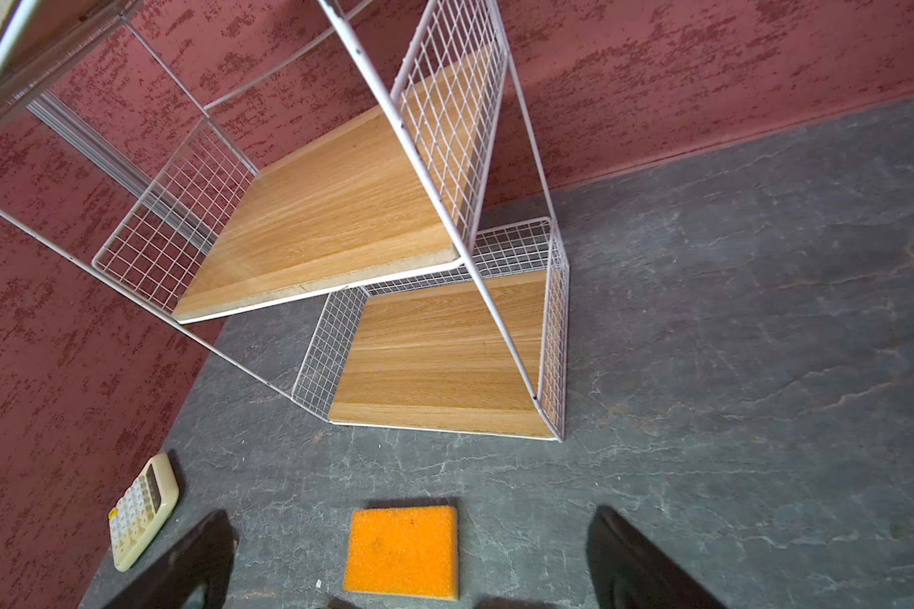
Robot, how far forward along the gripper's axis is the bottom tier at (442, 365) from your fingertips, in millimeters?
Looks like 315 mm.
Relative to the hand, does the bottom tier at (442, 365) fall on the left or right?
Right.
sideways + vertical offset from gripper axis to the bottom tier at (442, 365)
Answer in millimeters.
It's 51 mm right and 159 mm down.
